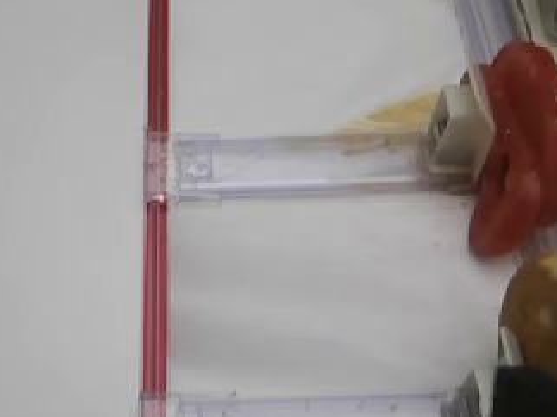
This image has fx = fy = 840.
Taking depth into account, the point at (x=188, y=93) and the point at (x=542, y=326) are 22 cm apart.
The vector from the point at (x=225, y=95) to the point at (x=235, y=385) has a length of 16 cm.
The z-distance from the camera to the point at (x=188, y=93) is 43 cm.
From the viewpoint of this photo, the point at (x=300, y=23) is 46 cm away.
